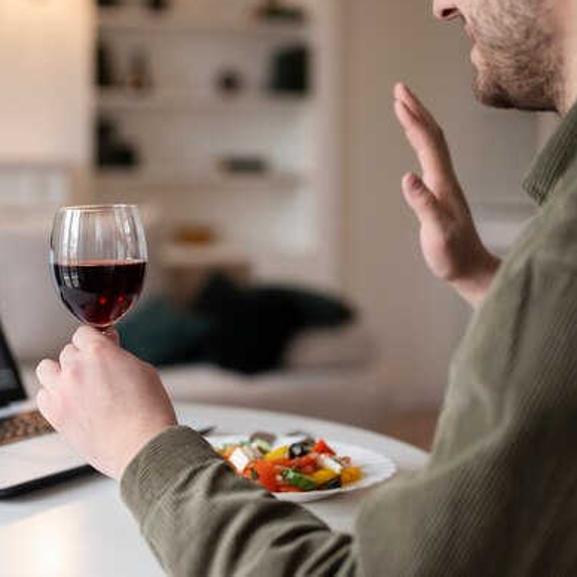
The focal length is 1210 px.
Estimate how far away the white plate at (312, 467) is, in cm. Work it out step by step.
Edge pixels: (223, 457), (395, 463)
True size ≈ 18.6 cm
Apparent size = sqrt((395 - 223)^2 + (463 - 457)^2) = 172 px
Distance = focal length * true size / apparent size = 1210 * 18.6 / 172 = 130.8 cm
